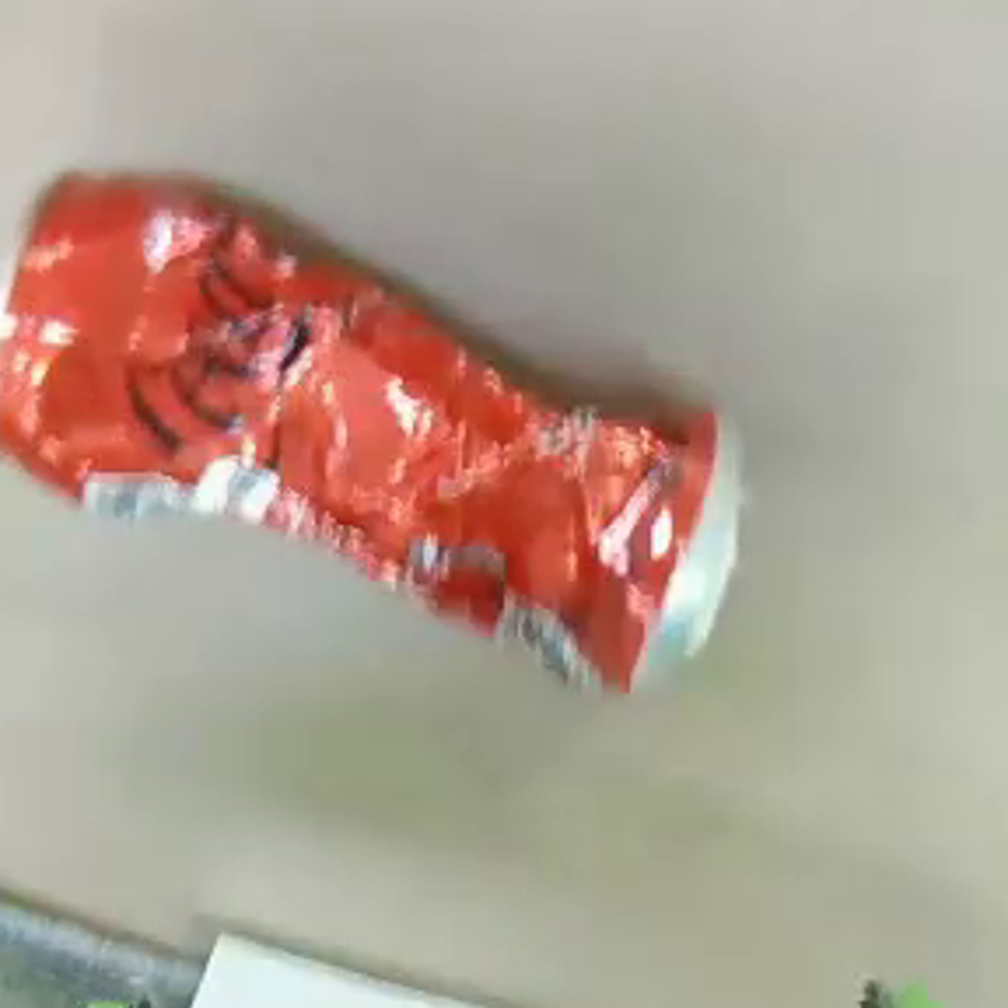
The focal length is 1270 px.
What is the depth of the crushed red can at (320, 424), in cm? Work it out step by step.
True span ≈ 12.4 cm
Opposite edges: (5, 284), (718, 601)
Apparent span = √((718 - 5)² + (601 - 284)²) = 780 px
Depth = focal length · true span / apparent span = 1270 · 12.4 / 780 = 20.2 cm
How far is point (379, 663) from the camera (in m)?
0.25
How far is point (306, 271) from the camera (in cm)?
19.5
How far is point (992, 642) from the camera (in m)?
0.24
